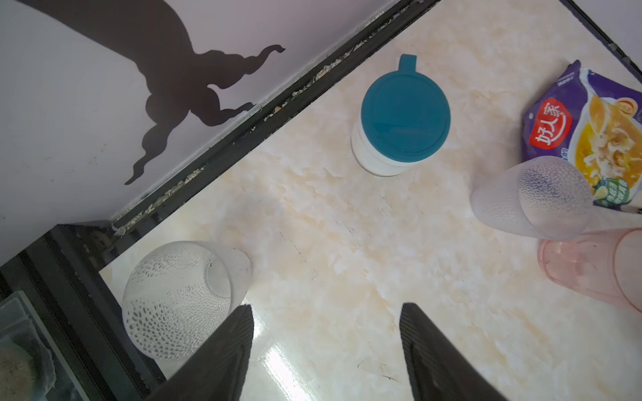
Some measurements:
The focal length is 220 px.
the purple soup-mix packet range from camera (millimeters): 293
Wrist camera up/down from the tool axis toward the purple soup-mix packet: up
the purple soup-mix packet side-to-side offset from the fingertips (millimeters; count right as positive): +342
